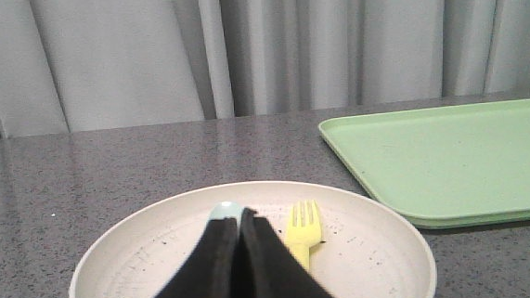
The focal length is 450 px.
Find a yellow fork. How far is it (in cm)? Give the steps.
Location: (303, 225)
Edges: (286, 228), (322, 238)
Size in pixels = √((322 - 286)² + (238 - 228)²) = 37 px
Physical size ≈ 2.7 cm
Distance from the camera = focal length · physical size / size in pixels = 450 · 2.7 / 37 = 32.8 cm
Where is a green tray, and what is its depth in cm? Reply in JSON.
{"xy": [441, 158], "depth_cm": 43.6}
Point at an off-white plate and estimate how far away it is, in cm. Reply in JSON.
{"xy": [374, 267], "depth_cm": 27.7}
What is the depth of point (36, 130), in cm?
64.2
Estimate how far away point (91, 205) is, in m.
0.408
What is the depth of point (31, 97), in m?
0.622
